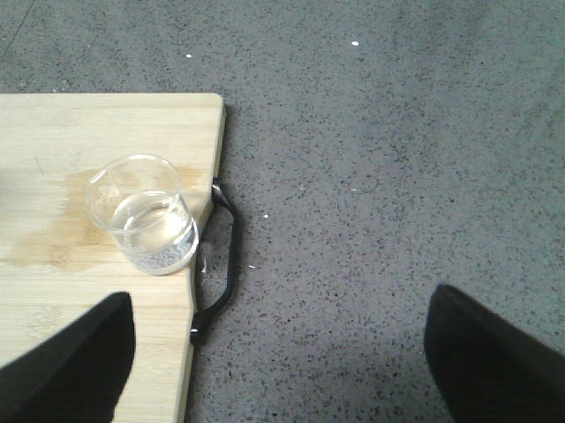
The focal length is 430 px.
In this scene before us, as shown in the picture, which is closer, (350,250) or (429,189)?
(350,250)

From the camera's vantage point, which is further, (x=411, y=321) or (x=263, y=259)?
(x=263, y=259)

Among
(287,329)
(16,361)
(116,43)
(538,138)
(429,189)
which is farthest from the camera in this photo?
(116,43)

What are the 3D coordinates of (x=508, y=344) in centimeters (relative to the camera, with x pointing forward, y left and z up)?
(8.4, -4.3, -2.7)

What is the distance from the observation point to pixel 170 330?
9.61 inches

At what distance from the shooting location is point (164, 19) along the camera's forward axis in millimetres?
432

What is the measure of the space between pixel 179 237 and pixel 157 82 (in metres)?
0.192

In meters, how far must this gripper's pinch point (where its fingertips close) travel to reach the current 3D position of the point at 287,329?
0.151

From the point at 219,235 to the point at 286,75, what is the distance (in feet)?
0.551

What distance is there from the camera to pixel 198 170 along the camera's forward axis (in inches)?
12.06

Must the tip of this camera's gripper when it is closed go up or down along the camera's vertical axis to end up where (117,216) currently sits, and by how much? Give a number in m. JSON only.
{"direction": "up", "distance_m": 0.024}

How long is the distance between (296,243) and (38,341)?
0.161 metres

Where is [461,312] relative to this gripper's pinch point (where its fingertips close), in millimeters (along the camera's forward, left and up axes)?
(-20, -38, 7)

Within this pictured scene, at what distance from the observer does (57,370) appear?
0.077 meters

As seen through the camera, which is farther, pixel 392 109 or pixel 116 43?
pixel 116 43

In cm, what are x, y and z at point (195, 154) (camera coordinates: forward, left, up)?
(31.5, 6.6, 3.5)

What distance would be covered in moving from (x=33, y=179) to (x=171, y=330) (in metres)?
0.156

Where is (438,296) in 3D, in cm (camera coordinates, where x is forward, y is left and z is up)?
(10.9, -3.8, -2.4)

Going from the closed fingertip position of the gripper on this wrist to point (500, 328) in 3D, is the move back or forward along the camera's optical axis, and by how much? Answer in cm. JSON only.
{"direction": "back", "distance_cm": 2.7}

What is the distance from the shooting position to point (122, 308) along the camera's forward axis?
0.336 ft

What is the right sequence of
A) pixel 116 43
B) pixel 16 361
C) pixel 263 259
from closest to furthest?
pixel 16 361 → pixel 263 259 → pixel 116 43

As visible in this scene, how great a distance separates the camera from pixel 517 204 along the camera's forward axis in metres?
0.304

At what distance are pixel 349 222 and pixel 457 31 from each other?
9.28 inches

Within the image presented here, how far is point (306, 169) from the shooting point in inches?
12.87

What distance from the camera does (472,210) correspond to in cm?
30.3

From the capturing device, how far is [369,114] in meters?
0.356

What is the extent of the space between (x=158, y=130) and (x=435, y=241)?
21.6 cm
